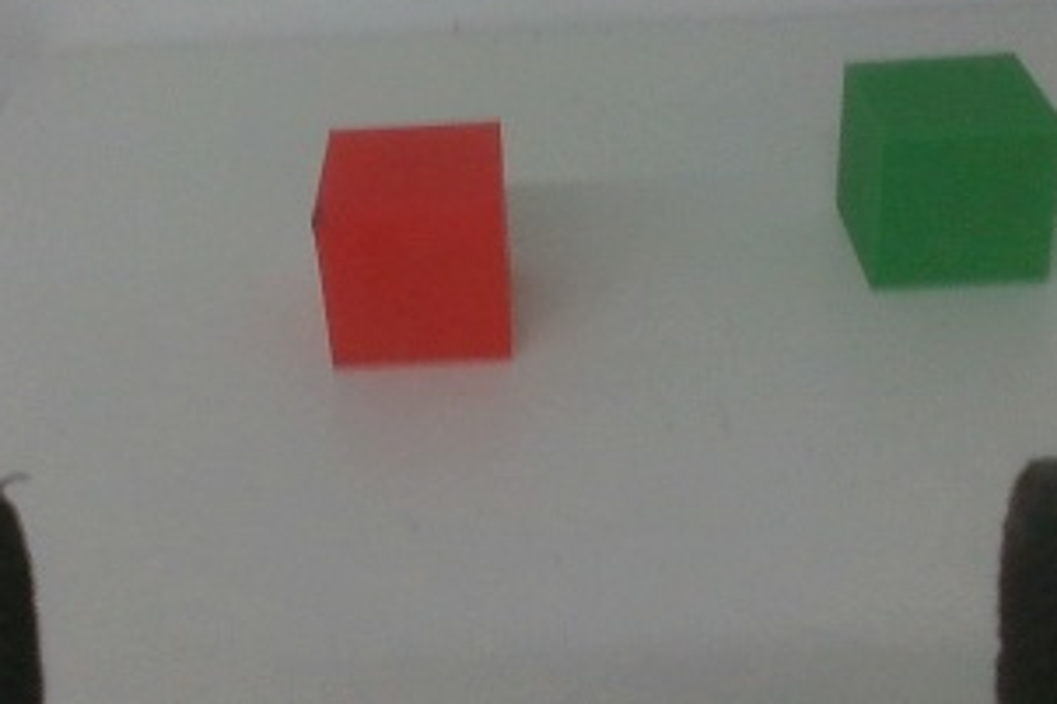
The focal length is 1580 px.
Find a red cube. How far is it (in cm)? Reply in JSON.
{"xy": [411, 246], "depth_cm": 42.5}
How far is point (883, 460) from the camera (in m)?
0.389
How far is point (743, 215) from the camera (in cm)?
49.6
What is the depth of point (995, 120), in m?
0.435
